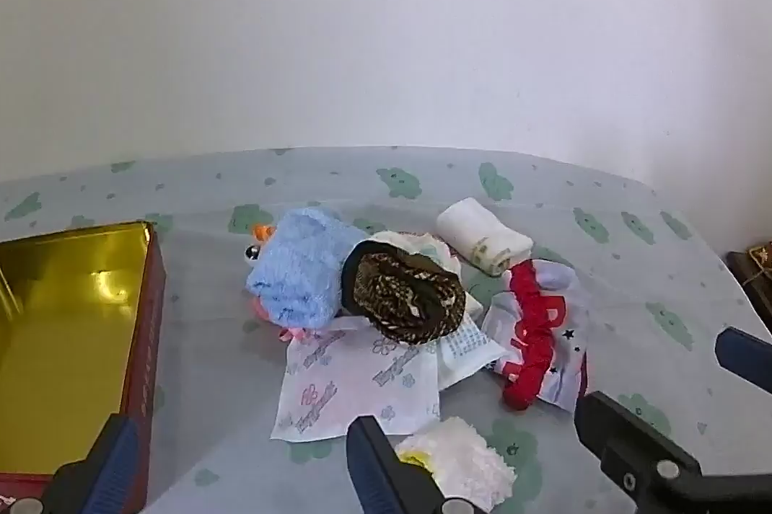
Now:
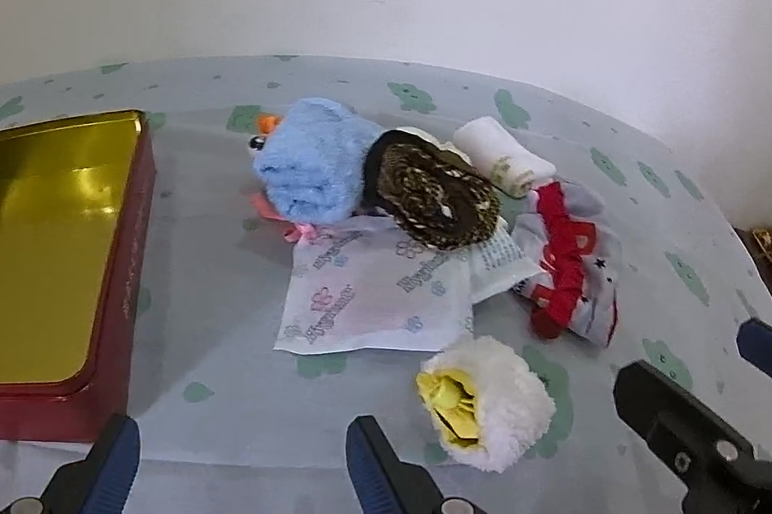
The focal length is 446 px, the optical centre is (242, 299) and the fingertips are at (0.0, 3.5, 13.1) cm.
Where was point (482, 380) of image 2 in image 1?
[441, 460]
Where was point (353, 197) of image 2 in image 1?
[331, 306]
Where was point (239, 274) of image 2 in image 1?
[240, 374]
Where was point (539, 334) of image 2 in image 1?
[510, 407]
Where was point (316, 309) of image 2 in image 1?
[305, 403]
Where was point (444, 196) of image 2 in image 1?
[413, 297]
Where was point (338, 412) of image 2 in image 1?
[325, 490]
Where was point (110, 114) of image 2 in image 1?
[122, 224]
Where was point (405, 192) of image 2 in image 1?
[378, 299]
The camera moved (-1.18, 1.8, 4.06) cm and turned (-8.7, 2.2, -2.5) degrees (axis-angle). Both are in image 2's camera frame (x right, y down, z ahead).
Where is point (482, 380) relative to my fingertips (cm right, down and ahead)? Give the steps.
Match in image 1: (441, 460)
Lens distortion: large, but it mostly cancels out here
Without the rotation = (441, 460) rotated by (8.7, -2.2, 2.5) degrees = (408, 393)
Disparity in x = 408 - 482 = -74 px
Pixels from centre = 408 - 242 = 166 px
Depth = (focal length * move right - pixels from centre * move ahead) / disparity = (446 * (-1.18) - 166 * 4.06) / (-74) = (-526.28 - 673.96) / (-74) = -1200.24 / (-74) = 16.2 cm
Right of the camera ~ 9.9 cm
Down from the camera ~ 3.3 cm
Offset = (right, down, depth) - fingertips = (9.9, 3.3, 16.2) - (0.0, 3.5, 13.1) = (9.9, -0.2, 3.1) cm
If I closed now, would that point be between the fingertips? no
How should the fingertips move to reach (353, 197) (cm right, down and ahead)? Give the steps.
Match in image 1: (331, 306)
Lens distortion: too large to triangulate
Estimated depth ~ 20.9 cm
Right of the camera ~ 5.4 cm
Down from the camera ~ -5.0 cm
Offset = (right, down, depth) - fingertips = (5.4, -5.0, 20.9) - (0.0, 3.5, 13.1) = (5.4, -8.5, 7.8) cm
If I closed now, would that point be between the fingertips? no
